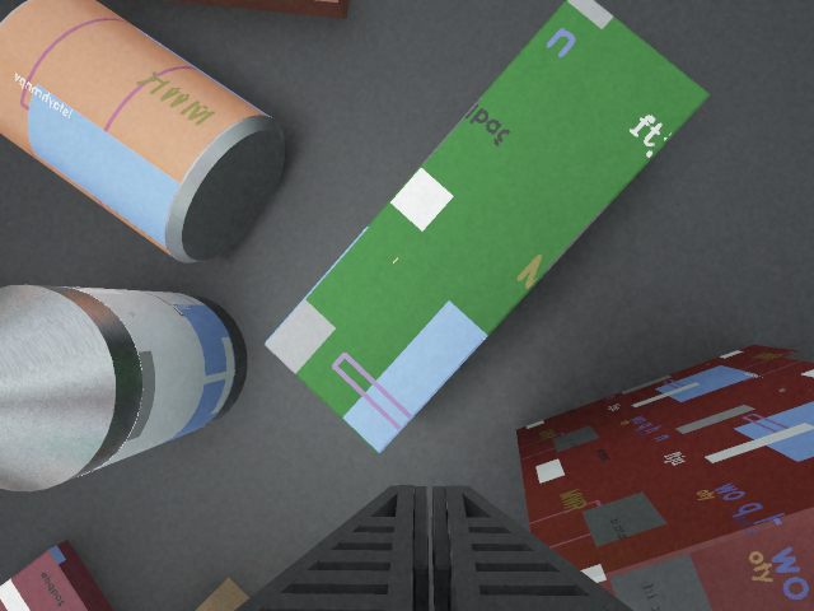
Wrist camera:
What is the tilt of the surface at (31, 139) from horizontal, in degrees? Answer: 47°
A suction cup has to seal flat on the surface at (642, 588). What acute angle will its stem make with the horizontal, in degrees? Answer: 90°
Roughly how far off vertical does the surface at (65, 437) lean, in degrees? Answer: 35°
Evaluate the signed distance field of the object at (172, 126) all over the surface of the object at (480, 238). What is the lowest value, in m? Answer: 0.058m
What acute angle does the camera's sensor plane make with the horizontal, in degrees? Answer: 8°
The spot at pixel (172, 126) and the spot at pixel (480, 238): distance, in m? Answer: 0.126m
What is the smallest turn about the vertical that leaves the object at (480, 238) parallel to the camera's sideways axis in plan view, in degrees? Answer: 48°
